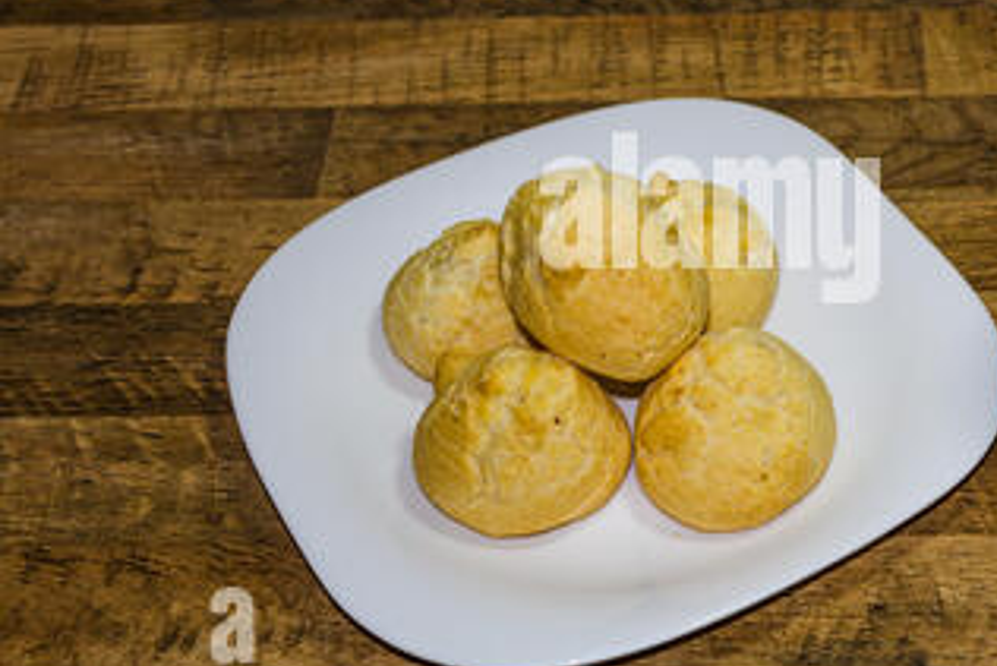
depth of the surface at (399, 33): 91.4 centimeters
depth of the white square plate at (619, 550): 71.5 centimeters
depth of the surface at (550, 64): 89.6 centimeters
depth of the baked bread roll at (522, 443): 69.5 centimeters
depth of the surface at (317, 105): 88.6 centimeters
depth of the surface at (421, 550): 71.0 centimeters
straight-line distance the baked bread roll at (522, 443) to the white square plate at (619, 550): 4.5 centimeters
